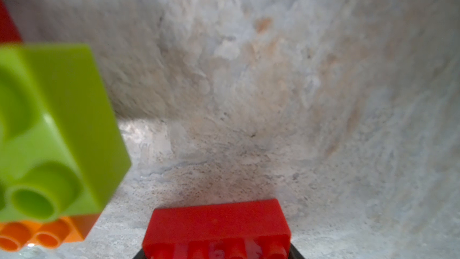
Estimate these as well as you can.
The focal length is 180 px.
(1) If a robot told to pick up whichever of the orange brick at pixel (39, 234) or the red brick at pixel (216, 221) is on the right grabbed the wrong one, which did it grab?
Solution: the orange brick
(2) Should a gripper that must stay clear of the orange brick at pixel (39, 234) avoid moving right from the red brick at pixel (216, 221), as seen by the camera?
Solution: no
